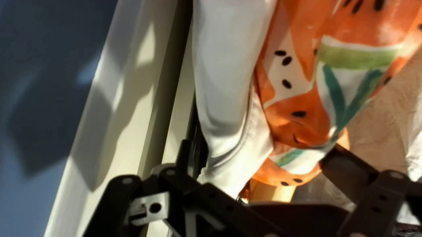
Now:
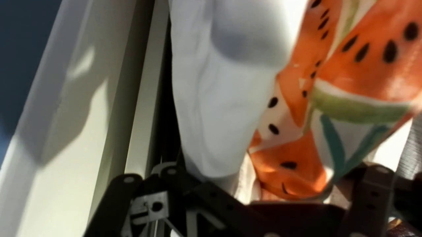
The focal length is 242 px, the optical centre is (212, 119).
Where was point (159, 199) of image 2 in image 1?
moved
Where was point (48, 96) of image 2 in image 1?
[119, 47]
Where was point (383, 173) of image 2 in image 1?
on the gripper
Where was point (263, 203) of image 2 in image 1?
on the gripper
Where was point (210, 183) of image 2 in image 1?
on the gripper
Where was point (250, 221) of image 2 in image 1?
on the gripper
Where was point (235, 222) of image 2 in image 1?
on the gripper
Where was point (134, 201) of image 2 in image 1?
on the gripper
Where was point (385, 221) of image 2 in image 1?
on the gripper
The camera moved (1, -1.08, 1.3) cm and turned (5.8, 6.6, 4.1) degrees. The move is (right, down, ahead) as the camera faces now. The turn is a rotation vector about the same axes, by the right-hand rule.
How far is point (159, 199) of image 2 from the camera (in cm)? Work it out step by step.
Match in image 1: it moved, so can't triangulate
Depth ≈ 11.4 cm
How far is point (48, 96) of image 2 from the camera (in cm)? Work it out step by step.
Match in image 1: (119, 47)
Lens distortion: small
Without the rotation = (119, 47) rotated by (-5.8, -6.6, -4.1) degrees = (84, 78)
Shift in x = 84 - 48 = 36 px
Pixels from centre = 84 - 212 = -128 px
Depth = (focal length * move right - pixels from centre * move ahead) / shift = (242 * 1 - (-128) * 1.3) / 36 = (242 - (-166.4)) / 36 = 408.4 / 36 = 11.3 cm
